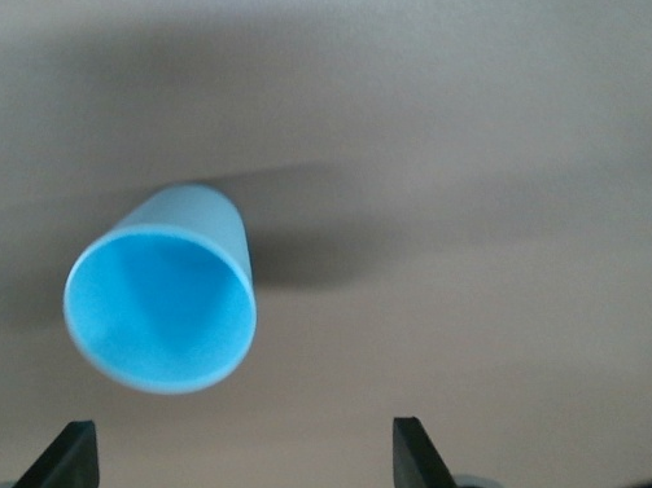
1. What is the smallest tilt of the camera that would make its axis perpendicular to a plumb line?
64°
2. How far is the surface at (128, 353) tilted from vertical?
9°
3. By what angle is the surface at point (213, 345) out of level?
88°
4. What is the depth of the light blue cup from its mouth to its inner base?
0.083 m
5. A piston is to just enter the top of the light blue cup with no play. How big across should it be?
0.070 m
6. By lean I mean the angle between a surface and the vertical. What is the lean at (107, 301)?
6°
